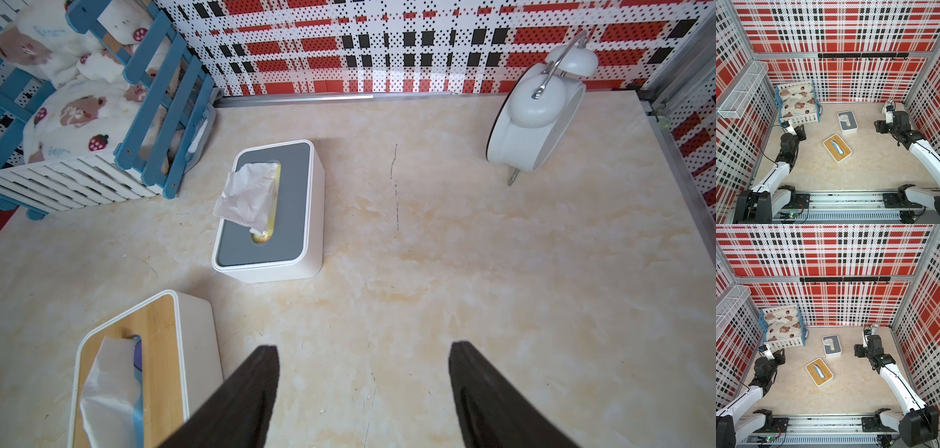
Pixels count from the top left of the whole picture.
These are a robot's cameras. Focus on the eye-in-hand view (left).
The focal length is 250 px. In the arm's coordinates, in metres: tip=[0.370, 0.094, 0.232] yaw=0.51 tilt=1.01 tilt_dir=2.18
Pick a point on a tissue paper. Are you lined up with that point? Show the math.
Tissue paper: pixel (112, 387)
Spot straight below the gripper: (391, 375)
Gap right in the image: about -0.265 m
Gap up in the image: about -0.012 m
Image right, in the arm's axes = (cos(yaw), sin(yaw)) = (cos(0.51), sin(0.51)) = (0.873, 0.488)
Image up, in the arm's axes = (-sin(yaw), cos(yaw)) = (-0.488, 0.873)
Move = gap right * image right + gap up * image up = -0.265 * (0.873, 0.488) + (-0.012) * (-0.488, 0.873) = (-0.225, -0.140) m
New position = tip + move = (0.370, 0.094) + (-0.225, -0.140) = (0.145, -0.046) m
Length of the move = sqrt((-0.225)^2 + (-0.140)^2) = 0.265 m
Lined up (within 0.02 m)? 0.265 >= 0.02, so no
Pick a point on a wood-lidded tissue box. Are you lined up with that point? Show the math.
Wood-lidded tissue box: pixel (166, 348)
Spot straight below the gripper: (391, 375)
Gap right in the image: about -0.239 m
Gap up in the image: about 0.021 m
Image right, in the arm's axes = (cos(yaw), sin(yaw)) = (cos(0.51), sin(0.51)) = (0.873, 0.488)
Image up, in the arm's axes = (-sin(yaw), cos(yaw)) = (-0.488, 0.873)
Move = gap right * image right + gap up * image up = -0.239 * (0.873, 0.488) + 0.021 * (-0.488, 0.873) = (-0.219, -0.098) m
New position = tip + move = (0.370, 0.094) + (-0.219, -0.098) = (0.151, -0.004) m
Length of the move = sqrt((-0.219)^2 + (-0.098)^2) = 0.240 m
Lined up (within 0.02 m)? 0.240 >= 0.02, so no
